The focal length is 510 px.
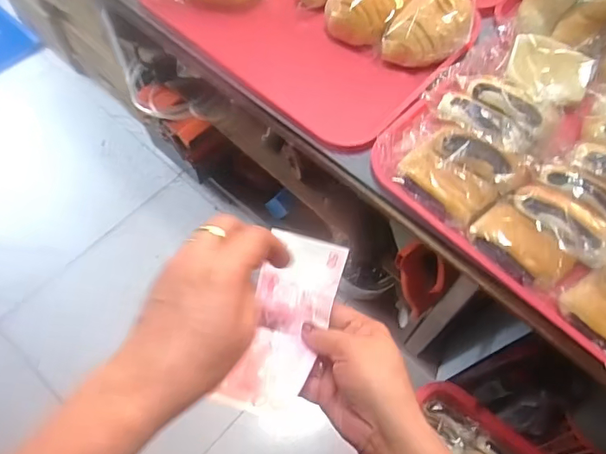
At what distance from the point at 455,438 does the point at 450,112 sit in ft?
1.833

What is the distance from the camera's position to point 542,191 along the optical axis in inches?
21.26

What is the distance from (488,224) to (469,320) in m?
0.555

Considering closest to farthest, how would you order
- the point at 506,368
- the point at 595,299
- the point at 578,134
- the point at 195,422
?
the point at 595,299 < the point at 578,134 < the point at 506,368 < the point at 195,422

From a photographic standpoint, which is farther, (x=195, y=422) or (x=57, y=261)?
(x=57, y=261)

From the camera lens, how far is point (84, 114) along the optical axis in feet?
4.751

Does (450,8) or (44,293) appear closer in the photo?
(450,8)

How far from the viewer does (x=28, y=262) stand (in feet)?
4.163

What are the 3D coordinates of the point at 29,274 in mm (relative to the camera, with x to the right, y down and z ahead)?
(-668, 118, 1256)

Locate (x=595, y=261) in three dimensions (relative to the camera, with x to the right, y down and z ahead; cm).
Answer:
(28.1, 3.3, 48.4)

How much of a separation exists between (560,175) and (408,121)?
17.9cm

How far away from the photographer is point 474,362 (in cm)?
94.4

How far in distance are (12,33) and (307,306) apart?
157.6 centimetres

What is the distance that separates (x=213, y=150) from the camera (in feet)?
4.227

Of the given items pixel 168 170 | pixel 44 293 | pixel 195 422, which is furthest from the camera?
pixel 168 170

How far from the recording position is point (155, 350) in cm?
26.8

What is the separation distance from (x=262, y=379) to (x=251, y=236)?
114 mm

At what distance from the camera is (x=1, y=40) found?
5.088ft

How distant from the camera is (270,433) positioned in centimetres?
110.6

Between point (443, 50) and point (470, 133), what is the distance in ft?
0.507

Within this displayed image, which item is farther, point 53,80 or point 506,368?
point 53,80

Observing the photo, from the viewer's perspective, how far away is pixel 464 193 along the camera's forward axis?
1.793ft

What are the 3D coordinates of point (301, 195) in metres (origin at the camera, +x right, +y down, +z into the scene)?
(-0.003, -0.063, 1.024)
